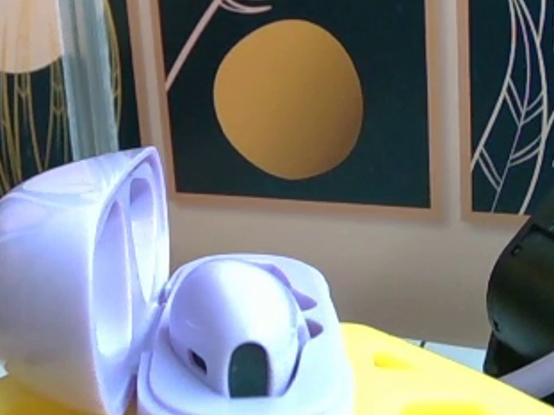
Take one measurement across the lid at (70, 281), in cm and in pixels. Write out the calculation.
True size ~ 2.5 cm
Endpoints: (70, 164), (70, 406)
Size in pixels = 406 - 164 = 242 px
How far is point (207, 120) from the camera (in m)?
0.837
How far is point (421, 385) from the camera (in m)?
0.074
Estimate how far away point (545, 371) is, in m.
0.209
